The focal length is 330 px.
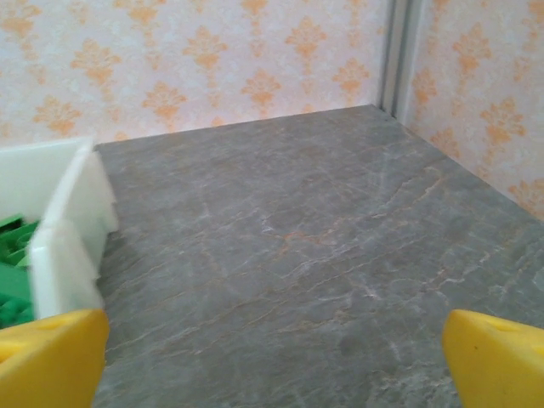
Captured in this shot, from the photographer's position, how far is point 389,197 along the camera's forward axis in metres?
0.314

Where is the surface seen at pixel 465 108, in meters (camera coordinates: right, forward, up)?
(0.232, 0.402, 0.113)

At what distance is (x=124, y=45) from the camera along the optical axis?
0.425m

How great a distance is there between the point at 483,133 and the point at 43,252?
43.1cm

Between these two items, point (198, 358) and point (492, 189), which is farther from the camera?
point (492, 189)

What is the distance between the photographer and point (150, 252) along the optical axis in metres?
0.270

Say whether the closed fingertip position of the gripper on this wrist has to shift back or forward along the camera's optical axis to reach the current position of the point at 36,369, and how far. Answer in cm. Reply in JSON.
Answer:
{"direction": "back", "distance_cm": 2.7}

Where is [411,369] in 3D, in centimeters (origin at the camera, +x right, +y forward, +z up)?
(7.6, 18.2, -9.3)

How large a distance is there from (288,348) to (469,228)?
0.183 metres

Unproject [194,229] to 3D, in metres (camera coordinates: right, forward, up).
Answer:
(-0.071, 0.291, -0.024)

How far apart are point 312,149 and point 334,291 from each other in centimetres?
21.6

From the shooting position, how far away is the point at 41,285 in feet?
0.536

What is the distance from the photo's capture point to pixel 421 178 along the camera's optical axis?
13.29 inches

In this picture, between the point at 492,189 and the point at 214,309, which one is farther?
the point at 492,189

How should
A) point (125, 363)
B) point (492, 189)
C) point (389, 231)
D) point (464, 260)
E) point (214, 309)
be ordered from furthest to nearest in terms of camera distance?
point (492, 189) > point (389, 231) > point (464, 260) > point (214, 309) > point (125, 363)

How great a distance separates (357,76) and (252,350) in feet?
1.488

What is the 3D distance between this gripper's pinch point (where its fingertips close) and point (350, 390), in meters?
0.112

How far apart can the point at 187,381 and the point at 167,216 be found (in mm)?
160

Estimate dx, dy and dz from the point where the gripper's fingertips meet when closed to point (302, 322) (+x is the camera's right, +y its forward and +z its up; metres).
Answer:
(0.017, 0.117, -0.042)

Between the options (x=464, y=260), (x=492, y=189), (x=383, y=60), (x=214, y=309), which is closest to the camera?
(x=214, y=309)

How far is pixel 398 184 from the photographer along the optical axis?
331 mm

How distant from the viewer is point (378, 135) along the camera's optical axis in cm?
42.7

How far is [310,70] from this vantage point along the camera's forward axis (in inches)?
19.61

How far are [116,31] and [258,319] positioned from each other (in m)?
0.401

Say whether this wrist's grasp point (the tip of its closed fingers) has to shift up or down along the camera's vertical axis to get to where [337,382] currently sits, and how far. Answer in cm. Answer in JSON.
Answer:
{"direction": "down", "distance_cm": 6.3}

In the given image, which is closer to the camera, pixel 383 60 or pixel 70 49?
pixel 70 49

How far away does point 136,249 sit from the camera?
275 mm
